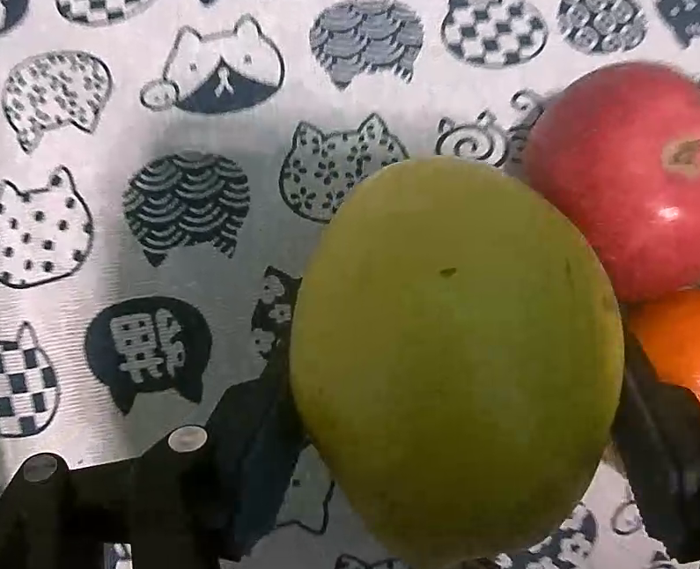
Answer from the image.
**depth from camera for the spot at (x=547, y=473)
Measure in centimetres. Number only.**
7.7

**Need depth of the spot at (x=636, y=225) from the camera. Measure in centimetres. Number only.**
12.1

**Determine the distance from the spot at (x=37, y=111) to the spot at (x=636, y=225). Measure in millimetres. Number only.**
187

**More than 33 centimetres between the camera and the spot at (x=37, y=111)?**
no

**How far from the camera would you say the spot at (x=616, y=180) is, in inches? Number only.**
4.7

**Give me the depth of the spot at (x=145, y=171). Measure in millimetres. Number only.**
161

